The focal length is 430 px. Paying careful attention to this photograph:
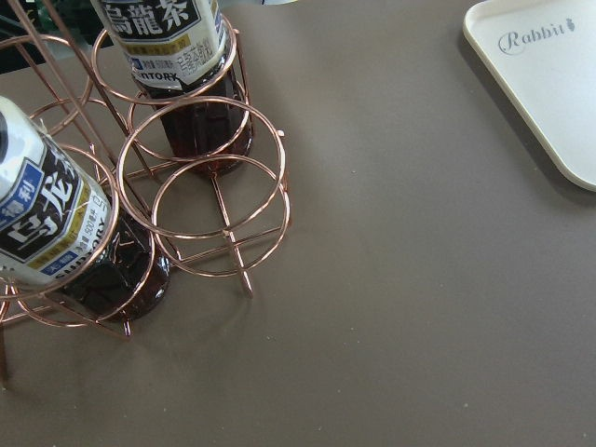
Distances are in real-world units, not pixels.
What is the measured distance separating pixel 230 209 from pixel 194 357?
0.373 ft

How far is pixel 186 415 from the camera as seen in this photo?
27.9cm

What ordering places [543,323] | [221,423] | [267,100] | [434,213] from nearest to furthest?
1. [221,423]
2. [543,323]
3. [434,213]
4. [267,100]

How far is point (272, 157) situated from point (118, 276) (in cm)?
16.9

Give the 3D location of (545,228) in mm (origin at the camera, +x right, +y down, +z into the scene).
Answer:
(190, 2, 333)

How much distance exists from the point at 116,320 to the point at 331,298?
0.150 metres

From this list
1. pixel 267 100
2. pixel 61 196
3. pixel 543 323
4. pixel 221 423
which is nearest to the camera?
pixel 61 196

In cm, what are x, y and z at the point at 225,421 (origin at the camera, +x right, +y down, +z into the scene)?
(-4.7, 12.5, 27.8)

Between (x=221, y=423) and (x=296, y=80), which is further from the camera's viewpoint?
(x=296, y=80)

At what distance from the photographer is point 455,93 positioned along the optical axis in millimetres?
390

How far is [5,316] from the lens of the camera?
1.007ft

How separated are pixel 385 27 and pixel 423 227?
217 millimetres

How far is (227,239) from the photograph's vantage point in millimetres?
320

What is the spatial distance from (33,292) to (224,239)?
0.144 meters

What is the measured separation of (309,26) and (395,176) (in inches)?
7.30

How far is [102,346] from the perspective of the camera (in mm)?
298

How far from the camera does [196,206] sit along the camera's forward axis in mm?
342

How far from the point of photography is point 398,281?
0.316 m

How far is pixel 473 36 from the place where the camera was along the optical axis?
403mm

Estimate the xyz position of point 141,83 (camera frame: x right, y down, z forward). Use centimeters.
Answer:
(-9.3, -8.5, 25.6)

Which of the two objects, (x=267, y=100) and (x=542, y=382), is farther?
(x=267, y=100)

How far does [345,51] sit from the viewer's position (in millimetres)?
412

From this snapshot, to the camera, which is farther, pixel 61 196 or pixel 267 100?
pixel 267 100
